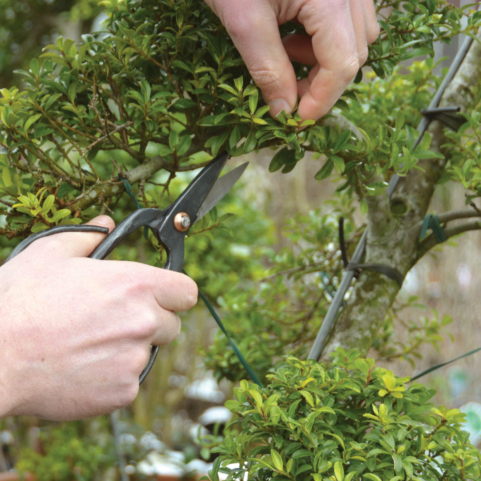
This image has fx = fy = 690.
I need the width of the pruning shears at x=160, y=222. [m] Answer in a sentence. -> For the pruning shears at x=160, y=222, the width is 0.084 metres.
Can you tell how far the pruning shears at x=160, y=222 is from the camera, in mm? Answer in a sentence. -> The camera is separated from the pruning shears at x=160, y=222 by 405 millimetres.
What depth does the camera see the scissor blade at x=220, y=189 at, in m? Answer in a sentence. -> From where the picture was taken, the scissor blade at x=220, y=189 is about 0.434 metres away.
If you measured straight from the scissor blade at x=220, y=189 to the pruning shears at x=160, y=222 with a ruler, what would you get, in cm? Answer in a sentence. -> The straight-line distance between the scissor blade at x=220, y=189 and the pruning shears at x=160, y=222 is 5.0 centimetres.
